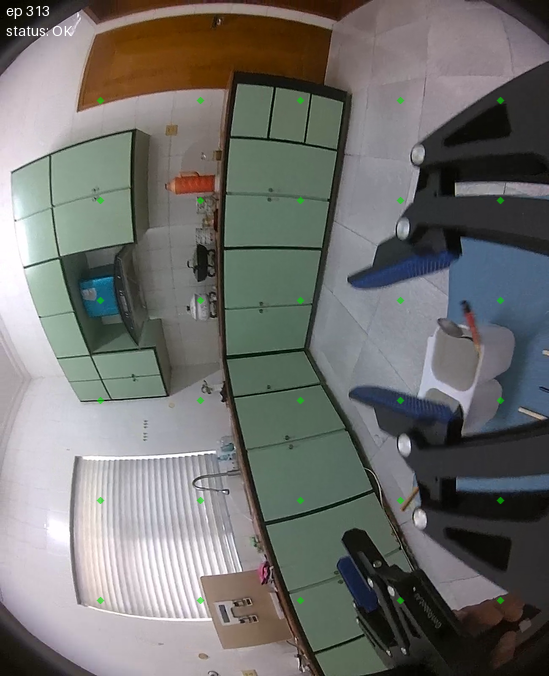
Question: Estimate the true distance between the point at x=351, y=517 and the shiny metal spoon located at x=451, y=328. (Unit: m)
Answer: 1.42

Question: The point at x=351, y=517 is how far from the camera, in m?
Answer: 1.20

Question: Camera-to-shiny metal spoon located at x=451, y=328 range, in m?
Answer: 0.25

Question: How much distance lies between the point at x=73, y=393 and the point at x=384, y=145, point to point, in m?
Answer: 3.55

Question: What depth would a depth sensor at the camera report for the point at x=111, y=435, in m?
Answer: 1.90

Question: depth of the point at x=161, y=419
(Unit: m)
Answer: 2.17

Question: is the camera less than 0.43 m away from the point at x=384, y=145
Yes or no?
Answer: no

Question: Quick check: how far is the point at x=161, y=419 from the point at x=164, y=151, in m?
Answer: 2.34

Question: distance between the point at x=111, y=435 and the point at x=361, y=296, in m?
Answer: 2.43

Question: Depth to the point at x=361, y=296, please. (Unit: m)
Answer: 1.49

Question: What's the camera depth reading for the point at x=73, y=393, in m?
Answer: 2.14

